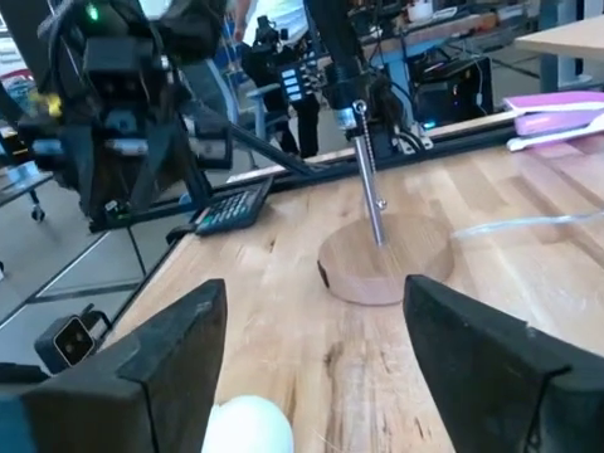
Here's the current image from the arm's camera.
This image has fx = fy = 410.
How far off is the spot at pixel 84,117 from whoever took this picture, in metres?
It's 0.308 m away.
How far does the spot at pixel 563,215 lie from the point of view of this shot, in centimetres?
Around 44.6 cm.
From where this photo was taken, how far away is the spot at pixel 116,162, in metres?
0.318 m from the camera.
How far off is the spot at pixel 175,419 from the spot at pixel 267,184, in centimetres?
Roughly 68.5 cm in a straight line.
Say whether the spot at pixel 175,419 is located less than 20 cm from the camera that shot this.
Yes.
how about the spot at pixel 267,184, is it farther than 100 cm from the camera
No.
